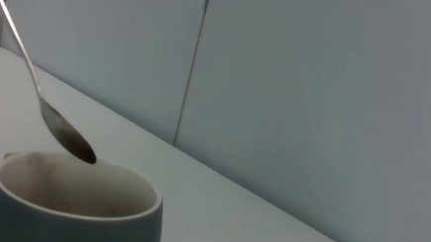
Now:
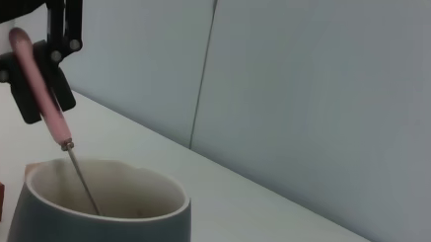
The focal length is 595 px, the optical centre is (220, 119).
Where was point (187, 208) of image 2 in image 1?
[158, 209]
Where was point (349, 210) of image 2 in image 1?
[329, 217]
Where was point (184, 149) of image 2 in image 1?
[169, 146]
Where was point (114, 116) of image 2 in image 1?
[101, 108]
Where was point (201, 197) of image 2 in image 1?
[181, 195]
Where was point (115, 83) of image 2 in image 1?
[104, 75]
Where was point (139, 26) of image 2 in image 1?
[130, 19]
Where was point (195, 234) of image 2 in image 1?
[171, 233]
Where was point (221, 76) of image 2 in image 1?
[209, 74]
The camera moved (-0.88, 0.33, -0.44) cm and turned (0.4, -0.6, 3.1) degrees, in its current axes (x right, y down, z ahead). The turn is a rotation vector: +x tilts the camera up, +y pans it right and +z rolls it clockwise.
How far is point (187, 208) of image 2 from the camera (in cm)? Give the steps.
Match in image 1: (158, 209)
Lens distortion: small
Without the rotation = (158, 209) rotated by (-0.4, 0.6, -3.1) degrees = (169, 216)
Disparity in x = 169 - 187 = -18 px
Pixels from centre = 169 - 220 = -51 px
Depth = (focal length · move right - pixels from centre · move ahead) / disparity = (595 · (-0.88) - (-51) · (-0.44)) / (-18) = (-523.6 - 22.44) / (-18) = -546.04 / (-18) = 30.3 cm
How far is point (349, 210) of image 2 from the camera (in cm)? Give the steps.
Match in image 1: (329, 217)
Lens distortion: small
Without the rotation = (329, 217) rotated by (-0.4, 0.6, -3.1) degrees = (341, 215)
Disparity in x = 341 - 349 = -8 px, too small to triangulate
Depth ≈ 54.2 cm
